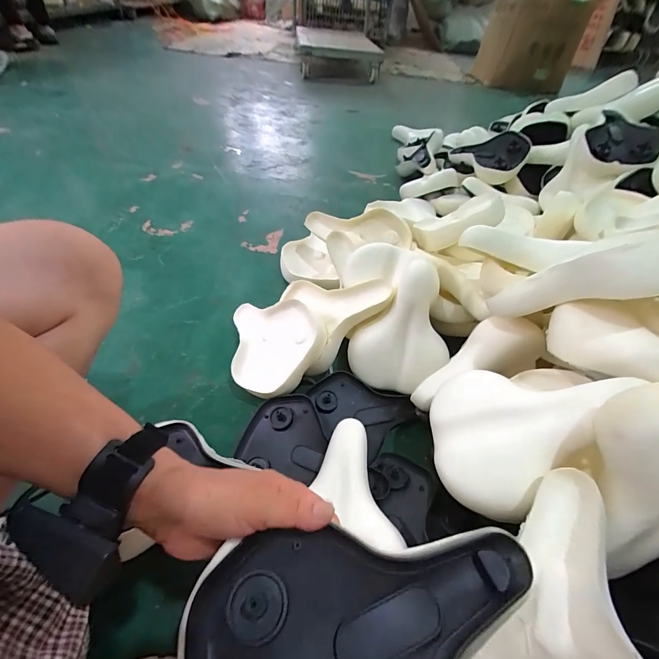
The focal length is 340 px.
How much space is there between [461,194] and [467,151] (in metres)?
0.16

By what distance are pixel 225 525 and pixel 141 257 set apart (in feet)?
2.91

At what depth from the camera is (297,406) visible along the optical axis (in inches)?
23.66

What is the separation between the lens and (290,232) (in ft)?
3.47

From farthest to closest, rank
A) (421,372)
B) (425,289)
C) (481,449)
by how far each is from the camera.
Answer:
(421,372) > (425,289) > (481,449)

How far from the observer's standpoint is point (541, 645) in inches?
12.01

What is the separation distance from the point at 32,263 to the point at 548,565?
595 millimetres

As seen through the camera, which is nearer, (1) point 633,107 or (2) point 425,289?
(2) point 425,289

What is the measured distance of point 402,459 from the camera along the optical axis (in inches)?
22.36

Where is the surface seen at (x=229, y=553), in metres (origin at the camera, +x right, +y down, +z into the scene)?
(-0.073, 0.163, 0.248)

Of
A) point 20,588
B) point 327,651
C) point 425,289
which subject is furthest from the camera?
point 425,289

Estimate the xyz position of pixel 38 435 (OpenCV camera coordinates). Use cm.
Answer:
(-19.7, 7.1, 23.0)

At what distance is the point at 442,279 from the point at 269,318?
0.36m

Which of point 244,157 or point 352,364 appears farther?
point 244,157

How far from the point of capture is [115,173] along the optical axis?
1.33 metres

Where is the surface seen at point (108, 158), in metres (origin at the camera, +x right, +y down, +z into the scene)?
(-0.878, -0.677, 1.354)

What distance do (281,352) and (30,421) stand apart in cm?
43.9

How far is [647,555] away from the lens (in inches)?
13.61

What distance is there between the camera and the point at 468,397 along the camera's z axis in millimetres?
481

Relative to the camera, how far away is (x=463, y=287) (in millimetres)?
676

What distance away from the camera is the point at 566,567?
1.080ft

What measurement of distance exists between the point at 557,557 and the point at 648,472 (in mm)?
118

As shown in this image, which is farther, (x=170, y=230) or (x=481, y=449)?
(x=170, y=230)
